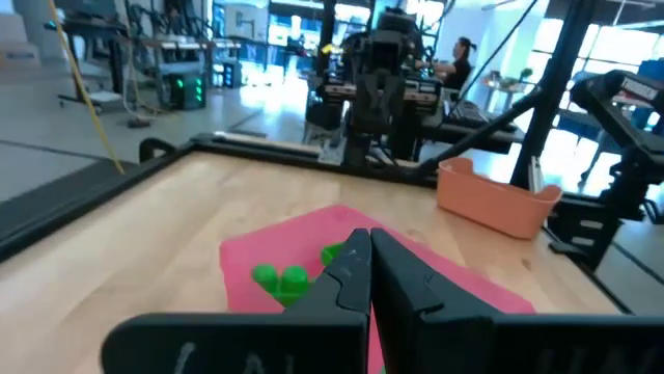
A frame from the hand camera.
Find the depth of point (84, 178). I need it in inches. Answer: 97.4 inches
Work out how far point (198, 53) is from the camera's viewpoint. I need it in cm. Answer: 493.7 centimeters
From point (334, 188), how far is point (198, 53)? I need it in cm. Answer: 513.0 centimeters
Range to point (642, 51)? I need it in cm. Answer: 344.9 centimeters
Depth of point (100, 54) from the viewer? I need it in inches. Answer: 189.1 inches
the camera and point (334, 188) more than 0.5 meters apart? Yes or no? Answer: Yes
